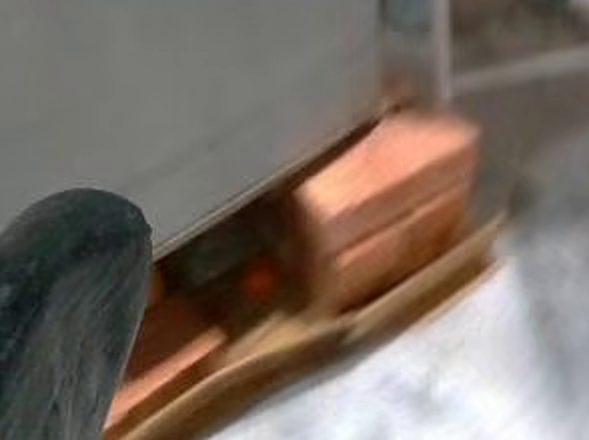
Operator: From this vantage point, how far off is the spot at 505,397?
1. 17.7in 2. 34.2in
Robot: 2.
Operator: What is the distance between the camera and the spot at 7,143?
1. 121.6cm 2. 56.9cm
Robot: 2.
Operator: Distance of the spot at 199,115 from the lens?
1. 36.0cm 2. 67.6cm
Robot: 2.
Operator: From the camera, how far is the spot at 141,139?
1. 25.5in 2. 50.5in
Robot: 1.
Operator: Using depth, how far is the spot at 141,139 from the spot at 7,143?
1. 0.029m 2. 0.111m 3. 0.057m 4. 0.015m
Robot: 2.
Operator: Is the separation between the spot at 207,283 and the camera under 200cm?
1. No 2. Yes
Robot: 2.
